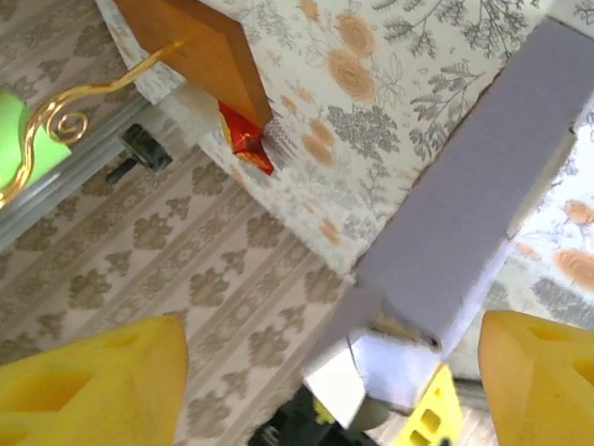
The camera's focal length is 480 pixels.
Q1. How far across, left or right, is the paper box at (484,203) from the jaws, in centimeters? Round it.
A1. Right: 5 cm

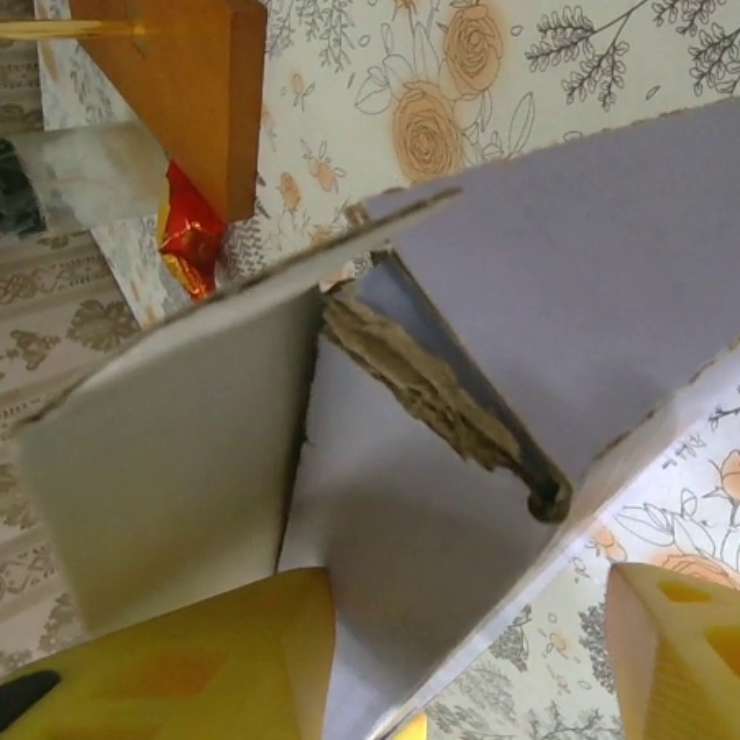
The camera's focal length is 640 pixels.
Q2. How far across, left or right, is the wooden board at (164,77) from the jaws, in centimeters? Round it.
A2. Left: 16 cm

